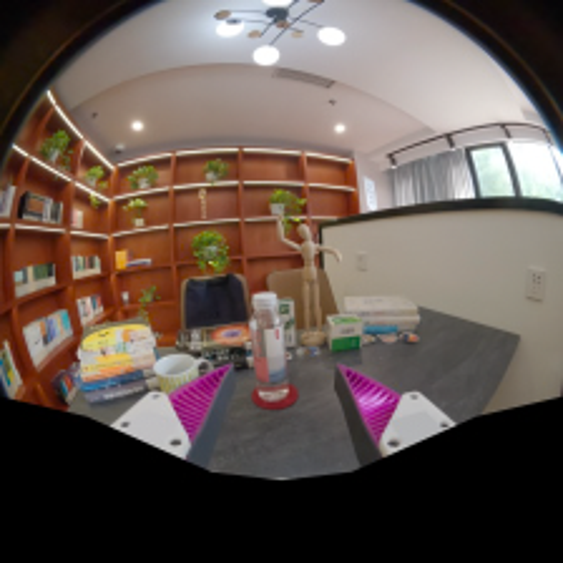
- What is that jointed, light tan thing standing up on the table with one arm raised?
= It is a wooden artist's mannequin.
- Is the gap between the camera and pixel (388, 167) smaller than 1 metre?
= no
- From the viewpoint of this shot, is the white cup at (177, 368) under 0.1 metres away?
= no
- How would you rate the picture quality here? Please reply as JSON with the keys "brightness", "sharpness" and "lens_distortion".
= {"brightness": "well lit", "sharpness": "slightly soft, low resolution", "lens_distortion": "strong fisheye curvature"}
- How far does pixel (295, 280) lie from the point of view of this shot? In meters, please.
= 1.24
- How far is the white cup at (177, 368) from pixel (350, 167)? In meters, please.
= 3.11
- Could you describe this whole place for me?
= This looks like an office or study, with a dark grey desk holding books, a mug, a bottle and a wooden figure. Behind it, large reddish-brown shelves hold books and leafy green plants, while a low white partition and a curtained window are on the right. Two gripper fingers with purple ribbed pads reach in from the bottom of the view.
